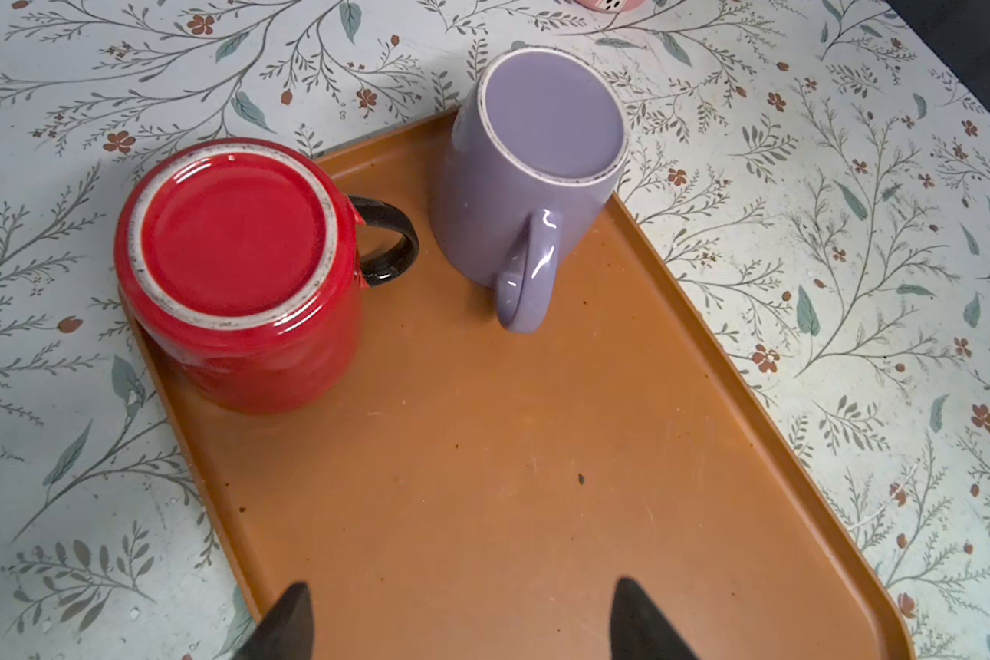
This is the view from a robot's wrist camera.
Q1. If this photo were rotated 180 degrees, would the red mug @ (x=235, y=269) end up to the left or right of the purple mug @ (x=529, y=189)?
A1. right

Q2. Swiping on a touchscreen showing this image from the red mug @ (x=235, y=269) straight over to the purple mug @ (x=529, y=189), would the swipe go left or right?
A2. right

